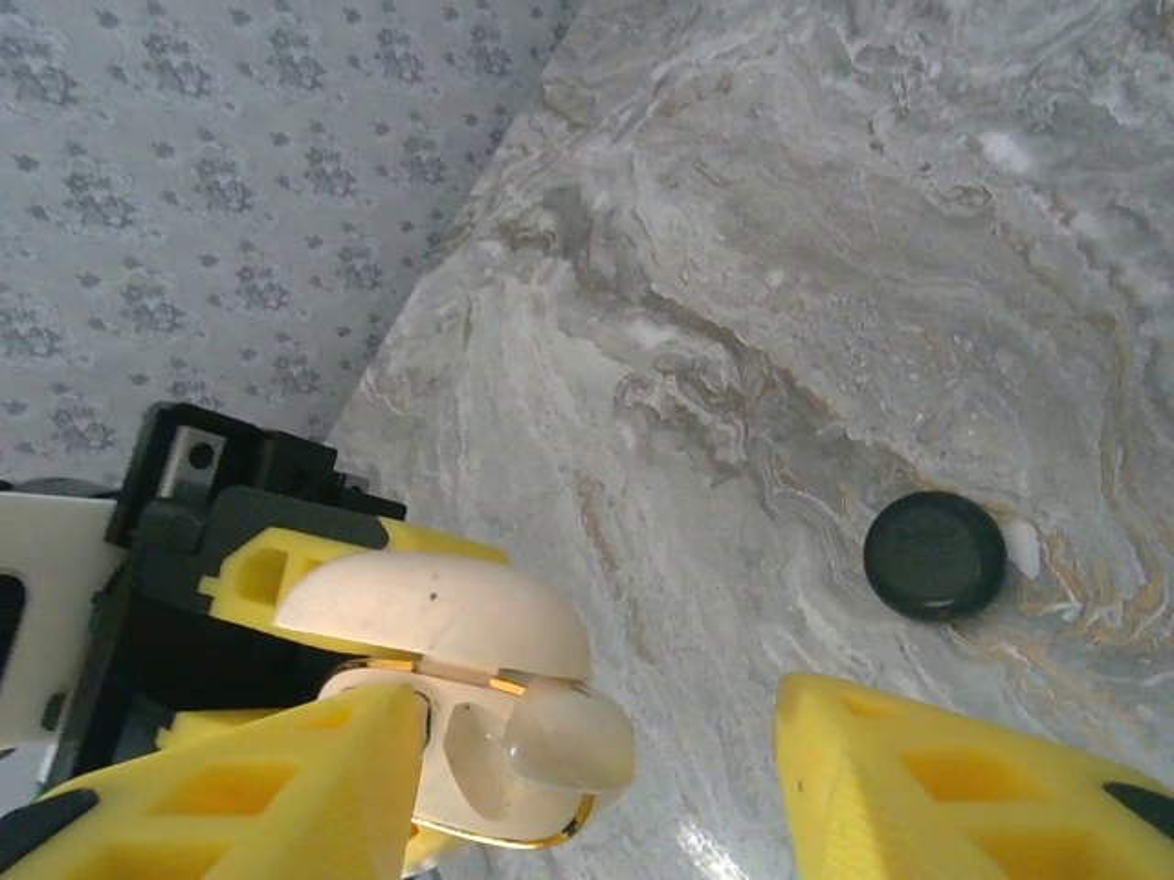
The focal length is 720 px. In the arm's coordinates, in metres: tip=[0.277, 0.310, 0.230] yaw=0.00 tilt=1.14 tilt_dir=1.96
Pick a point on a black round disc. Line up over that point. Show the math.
Black round disc: pixel (936, 549)
Where the gripper would land: (1002, 804)
Offset right in the picture: about 0.005 m (measured parallel to the ground, though from here the point appears left of the landing spot)
Offset up in the picture: about 0.081 m
Picture right, in the arm's axes = (cos(yaw), sin(yaw)) = (cos(0.00), sin(0.00)) = (1.000, 0.000)
Picture up, in the arm's axes = (-sin(yaw), cos(yaw)) = (0.000, 1.000)
Move = offset right * picture right + offset up * picture up = 0.005 * (1.000, 0.000) + 0.081 * (0.000, 1.000) = (0.005, 0.081) m
Target = tip + move = (0.277, 0.310) + (0.005, 0.081) = (0.282, 0.391) m
Distance to move = sqrt(0.005^2 + 0.081^2) = 0.081 m
Lined up to begin with (within 0.02 m)? 0.081 >= 0.02, so no
